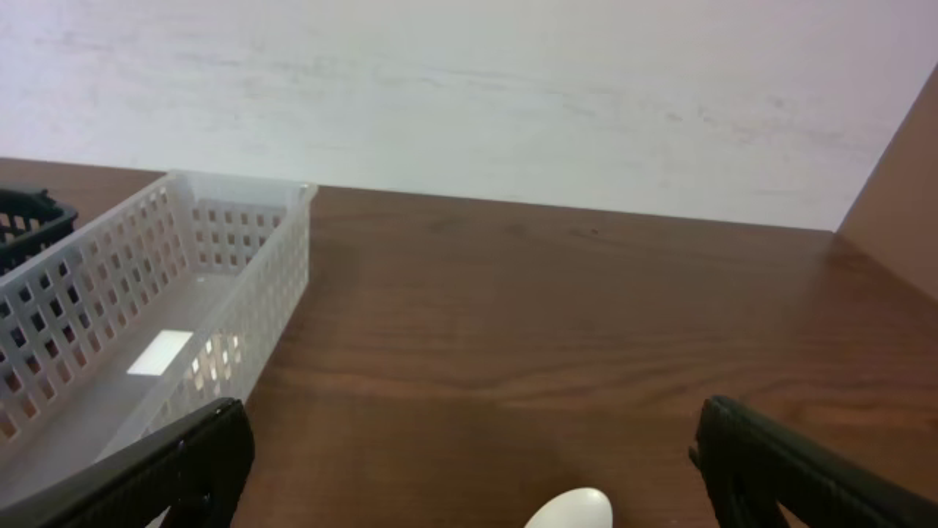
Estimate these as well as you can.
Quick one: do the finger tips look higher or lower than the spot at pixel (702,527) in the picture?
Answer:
Higher
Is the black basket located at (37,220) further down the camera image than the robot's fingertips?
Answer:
No
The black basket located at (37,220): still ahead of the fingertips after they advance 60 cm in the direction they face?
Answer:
No
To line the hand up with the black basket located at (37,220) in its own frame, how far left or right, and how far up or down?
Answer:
Left: 29 cm, down: 4 cm
